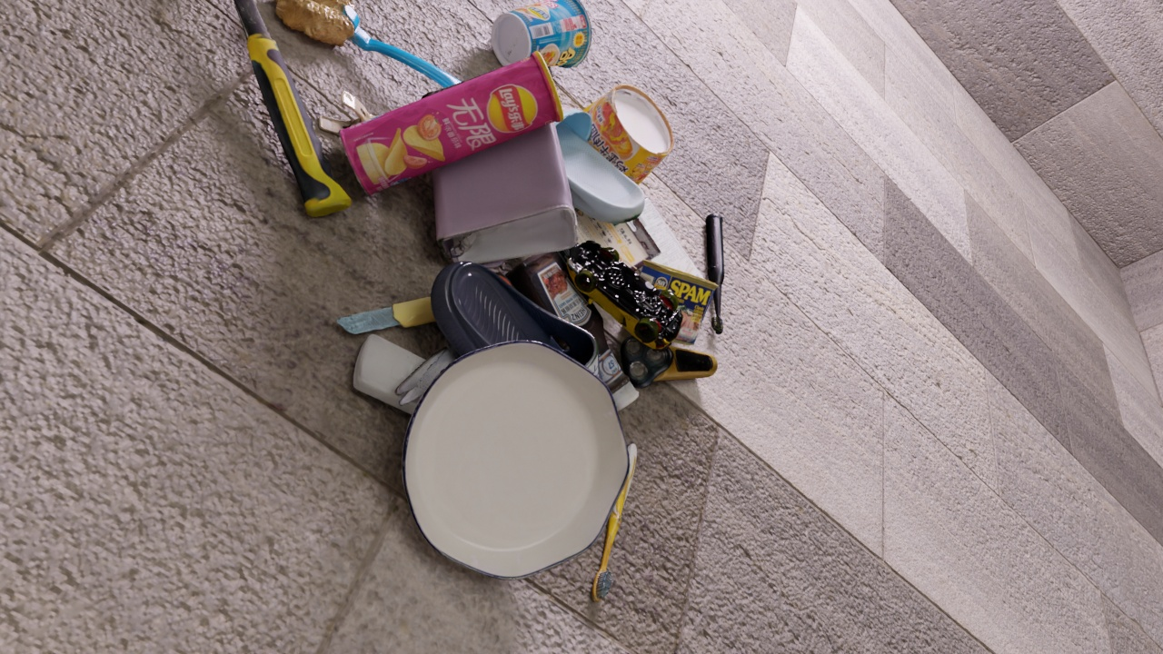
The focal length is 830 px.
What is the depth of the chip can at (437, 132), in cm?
82.4
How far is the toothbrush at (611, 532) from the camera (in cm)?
85.9
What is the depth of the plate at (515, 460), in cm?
73.7
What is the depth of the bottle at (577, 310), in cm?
92.5
